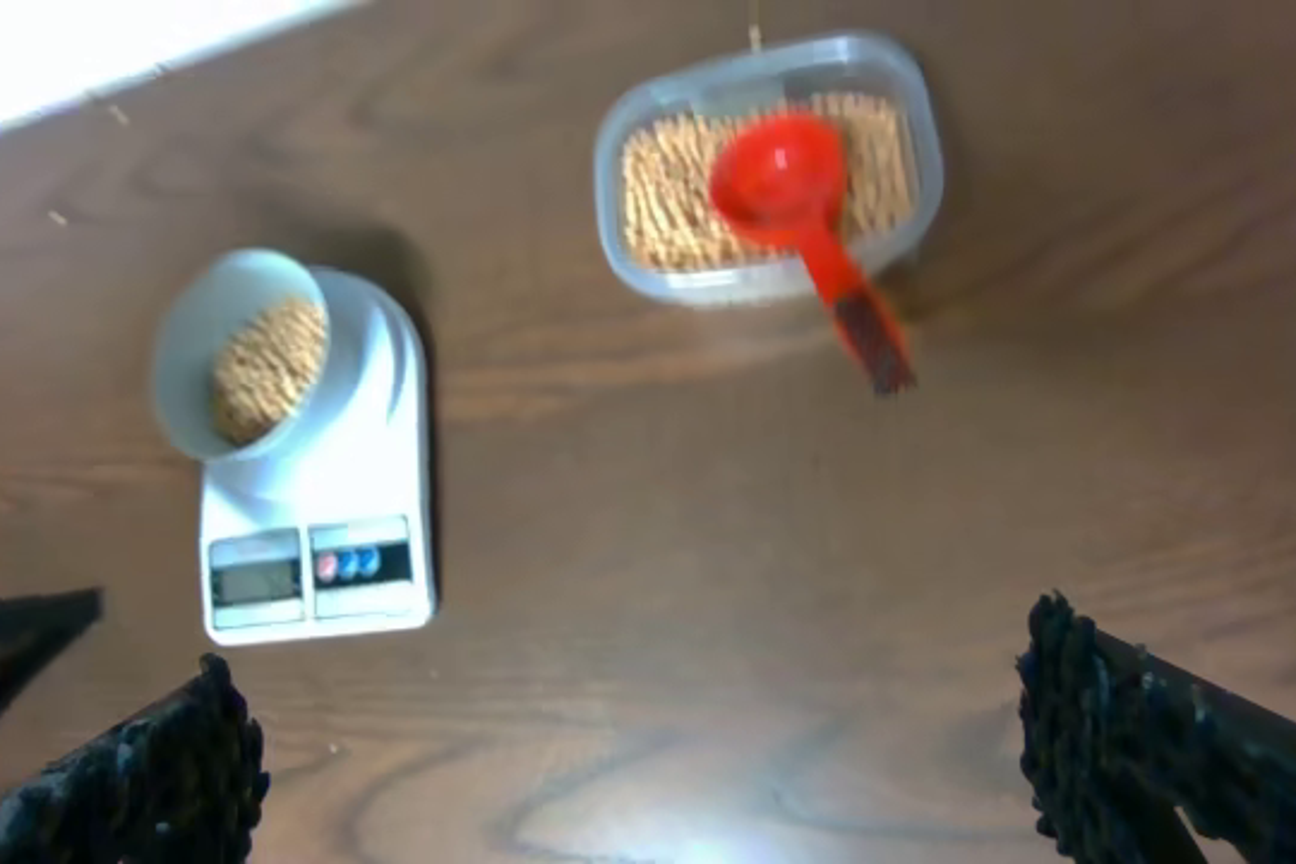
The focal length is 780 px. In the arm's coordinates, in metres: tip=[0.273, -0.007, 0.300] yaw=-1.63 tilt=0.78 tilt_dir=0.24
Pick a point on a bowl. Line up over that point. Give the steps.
Bowl: at (253, 361)
Going straight down, the gripper lands at: (789, 683)
Error right in the picture ≈ -0.292 m
Error up in the picture ≈ 0.177 m
Picture right, in the arm's axes = (cos(yaw), sin(yaw)) = (cos(-1.63), sin(-1.63)) = (-0.059, -0.998)
Picture up, in the arm's axes = (-sin(yaw), cos(yaw)) = (0.998, -0.059)
Move = error right * picture right + error up * picture up = -0.292 * (-0.059, -0.998) + 0.177 * (0.998, -0.059) = (0.194, 0.281) m
Target = tip + move = (0.273, -0.007) + (0.194, 0.281) = (0.467, 0.274) m
Length of the move = sqrt(0.194^2 + 0.281^2) = 0.341 m
Already lined up (within 0.02 m)? 0.341 >= 0.02, so no
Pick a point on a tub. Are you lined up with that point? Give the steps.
Tub: at (678, 212)
Going straight down, the gripper lands at: (789, 683)
Error right in the picture ≈ -0.038 m
Error up in the picture ≈ 0.231 m
Picture right, in the arm's axes = (cos(yaw), sin(yaw)) = (cos(-1.63), sin(-1.63)) = (-0.059, -0.998)
Picture up, in the arm's axes = (-sin(yaw), cos(yaw)) = (0.998, -0.059)
Move = error right * picture right + error up * picture up = -0.038 * (-0.059, -0.998) + 0.231 * (0.998, -0.059) = (0.233, 0.024) m
Target = tip + move = (0.273, -0.007) + (0.233, 0.024) = (0.506, 0.017) m
Length of the move = sqrt(0.233^2 + 0.024^2) = 0.234 m
Lined up (within 0.02 m)? 0.234 >= 0.02, so no
